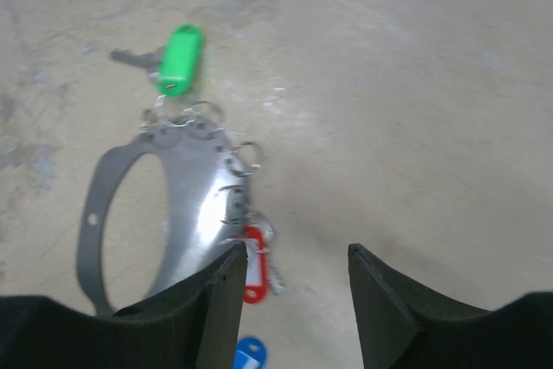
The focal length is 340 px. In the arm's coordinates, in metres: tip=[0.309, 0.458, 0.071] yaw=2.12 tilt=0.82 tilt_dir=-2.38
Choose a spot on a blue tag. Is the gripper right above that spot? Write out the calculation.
Blue tag: at (249, 351)
Going straight down, the gripper lands at: (317, 231)
Gap right in the image: about -0.044 m
Gap up in the image: about -0.078 m
Image right, in the arm's axes = (cos(yaw), sin(yaw)) = (cos(2.12), sin(2.12)) = (-0.522, 0.853)
Image up, in the arm's axes = (-sin(yaw), cos(yaw)) = (-0.853, -0.522)
Move = gap right * image right + gap up * image up = -0.044 * (-0.522, 0.853) + (-0.078) * (-0.853, -0.522) = (0.090, 0.003) m
Goal = tip + move = (0.309, 0.458) + (0.090, 0.003) = (0.399, 0.461) m
Length of the move = sqrt(0.090^2 + 0.003^2) = 0.090 m
Lined up (within 0.02 m)? 0.090 >= 0.02, so no
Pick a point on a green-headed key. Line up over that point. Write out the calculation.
Green-headed key: at (181, 52)
Going straight down, the gripper lands at: (317, 231)
Gap right in the image: about -0.082 m
Gap up in the image: about 0.108 m
Image right, in the arm's axes = (cos(yaw), sin(yaw)) = (cos(2.12), sin(2.12)) = (-0.522, 0.853)
Image up, in the arm's axes = (-sin(yaw), cos(yaw)) = (-0.853, -0.522)
Move = gap right * image right + gap up * image up = -0.082 * (-0.522, 0.853) + 0.108 * (-0.853, -0.522) = (-0.049, -0.126) m
Goal = tip + move = (0.309, 0.458) + (-0.049, -0.126) = (0.260, 0.332) m
Length of the move = sqrt((-0.049)^2 + (-0.126)^2) = 0.135 m
Already lined up (within 0.02 m)? 0.135 >= 0.02, so no
